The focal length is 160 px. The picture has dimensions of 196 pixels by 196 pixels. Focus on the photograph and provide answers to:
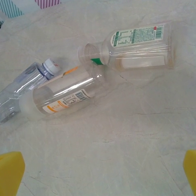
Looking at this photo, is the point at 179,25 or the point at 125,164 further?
the point at 179,25

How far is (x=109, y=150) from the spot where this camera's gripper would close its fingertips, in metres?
0.156

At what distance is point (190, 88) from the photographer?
0.226 metres

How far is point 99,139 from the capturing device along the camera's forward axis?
0.836 ft

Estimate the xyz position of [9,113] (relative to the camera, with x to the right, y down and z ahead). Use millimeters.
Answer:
(-186, 33, 337)

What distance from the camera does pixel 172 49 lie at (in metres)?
0.260

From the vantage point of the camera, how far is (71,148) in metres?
0.271

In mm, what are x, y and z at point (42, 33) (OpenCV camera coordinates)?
(-157, -180, 454)

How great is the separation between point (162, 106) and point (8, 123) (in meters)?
0.328

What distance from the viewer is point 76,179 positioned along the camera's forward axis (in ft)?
0.807

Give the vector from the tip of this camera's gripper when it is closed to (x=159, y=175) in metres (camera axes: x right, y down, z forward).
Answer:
(0.076, 0.063, 0.108)

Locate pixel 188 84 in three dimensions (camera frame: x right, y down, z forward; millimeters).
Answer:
(132, -19, 229)

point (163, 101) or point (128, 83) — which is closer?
point (163, 101)

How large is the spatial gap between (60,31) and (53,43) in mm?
38

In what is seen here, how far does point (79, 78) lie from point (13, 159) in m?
0.181

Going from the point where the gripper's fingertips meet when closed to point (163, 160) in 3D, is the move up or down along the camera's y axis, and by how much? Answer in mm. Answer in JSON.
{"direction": "down", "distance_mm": 45}

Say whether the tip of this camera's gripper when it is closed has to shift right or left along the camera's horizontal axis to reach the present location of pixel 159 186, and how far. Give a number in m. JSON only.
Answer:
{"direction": "right", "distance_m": 0.073}

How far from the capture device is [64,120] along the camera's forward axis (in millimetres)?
300

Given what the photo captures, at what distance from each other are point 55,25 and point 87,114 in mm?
296

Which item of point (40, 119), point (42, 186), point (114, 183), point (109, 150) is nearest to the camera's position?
point (114, 183)

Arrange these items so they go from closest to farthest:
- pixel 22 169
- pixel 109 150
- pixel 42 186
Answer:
pixel 22 169 < pixel 109 150 < pixel 42 186

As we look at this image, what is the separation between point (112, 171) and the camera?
22.7 cm

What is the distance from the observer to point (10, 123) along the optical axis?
36.3 centimetres

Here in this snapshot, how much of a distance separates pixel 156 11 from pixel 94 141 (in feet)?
0.893

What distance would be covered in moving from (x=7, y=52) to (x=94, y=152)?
0.433 metres

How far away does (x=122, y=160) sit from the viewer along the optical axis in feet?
0.746

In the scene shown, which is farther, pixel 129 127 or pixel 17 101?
pixel 17 101
